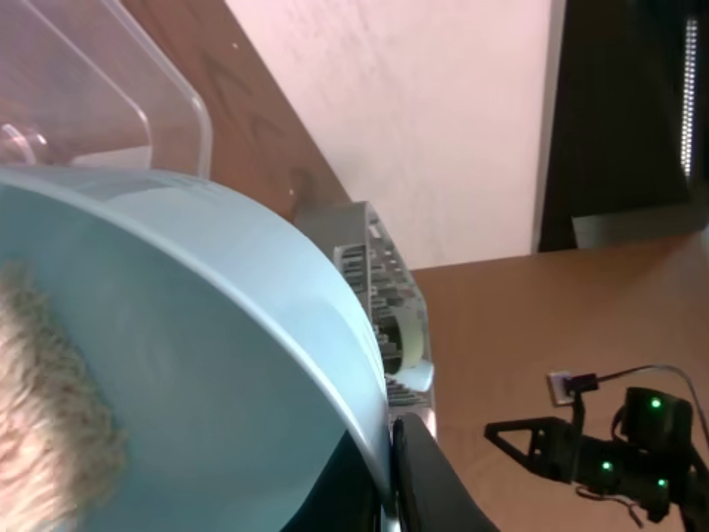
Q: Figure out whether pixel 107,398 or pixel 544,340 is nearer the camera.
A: That would be pixel 107,398.
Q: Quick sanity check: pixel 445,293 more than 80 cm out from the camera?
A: yes
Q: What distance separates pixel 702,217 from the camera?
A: Depth: 103.6 cm.
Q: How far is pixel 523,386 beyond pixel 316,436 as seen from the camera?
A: About 96.1 cm.
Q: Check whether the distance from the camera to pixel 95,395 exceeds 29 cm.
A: no
